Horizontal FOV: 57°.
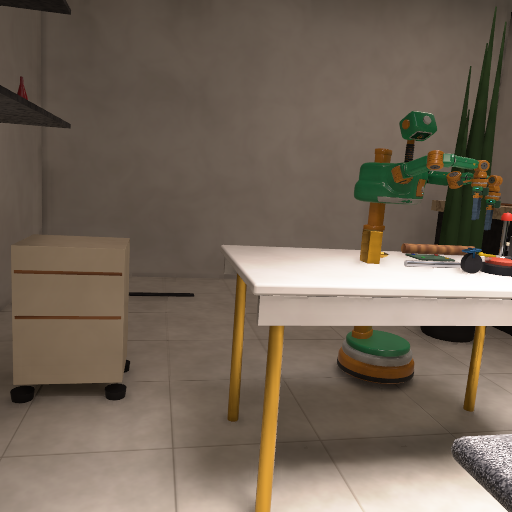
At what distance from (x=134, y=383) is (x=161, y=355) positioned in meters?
0.388

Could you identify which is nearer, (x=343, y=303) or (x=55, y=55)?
(x=343, y=303)

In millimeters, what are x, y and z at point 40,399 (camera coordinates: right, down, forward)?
(-968, 645, 2096)

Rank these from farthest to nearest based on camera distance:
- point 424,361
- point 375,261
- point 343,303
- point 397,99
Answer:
point 397,99
point 424,361
point 375,261
point 343,303

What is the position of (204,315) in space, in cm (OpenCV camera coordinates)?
(-38.9, 45.0, 353.0)

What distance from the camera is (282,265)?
156.7cm

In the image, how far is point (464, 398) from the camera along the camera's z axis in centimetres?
229.0

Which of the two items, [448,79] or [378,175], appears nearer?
[378,175]

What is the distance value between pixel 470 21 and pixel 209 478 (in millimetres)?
5227

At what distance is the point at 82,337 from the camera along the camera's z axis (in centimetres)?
206.9

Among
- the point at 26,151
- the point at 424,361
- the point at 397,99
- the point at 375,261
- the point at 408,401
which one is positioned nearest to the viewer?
the point at 375,261

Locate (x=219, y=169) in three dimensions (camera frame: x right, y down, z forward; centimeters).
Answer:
(-36.5, -86.4, 466.3)

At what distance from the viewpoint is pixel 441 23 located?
4.865m

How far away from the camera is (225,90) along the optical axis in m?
4.544

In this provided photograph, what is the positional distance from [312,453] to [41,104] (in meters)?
3.895

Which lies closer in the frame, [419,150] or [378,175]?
[378,175]

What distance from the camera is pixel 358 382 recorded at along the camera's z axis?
2513mm

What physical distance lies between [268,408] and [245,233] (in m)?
3.516

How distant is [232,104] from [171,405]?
327.9 cm

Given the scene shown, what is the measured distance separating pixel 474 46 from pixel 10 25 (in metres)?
4.444

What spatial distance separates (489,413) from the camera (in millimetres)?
2259

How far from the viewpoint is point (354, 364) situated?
8.217ft

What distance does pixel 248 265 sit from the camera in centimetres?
152.5
